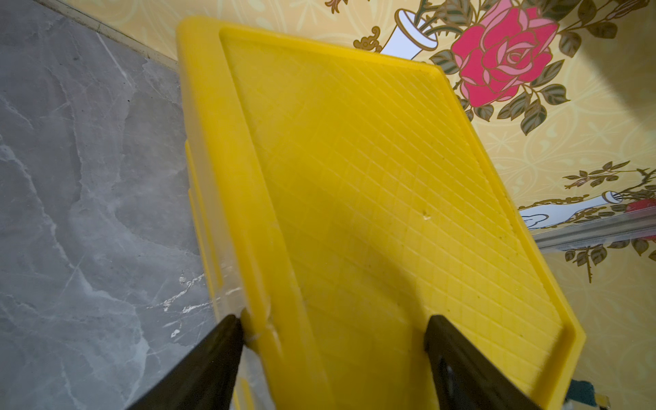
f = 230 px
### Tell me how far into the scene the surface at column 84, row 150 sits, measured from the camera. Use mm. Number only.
241

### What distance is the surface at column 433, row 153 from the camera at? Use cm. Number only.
15.2

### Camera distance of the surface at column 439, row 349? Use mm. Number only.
80

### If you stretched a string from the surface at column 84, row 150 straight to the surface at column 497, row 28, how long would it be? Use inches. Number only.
18.7

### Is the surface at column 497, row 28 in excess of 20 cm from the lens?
Yes

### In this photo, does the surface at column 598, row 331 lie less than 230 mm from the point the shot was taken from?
No

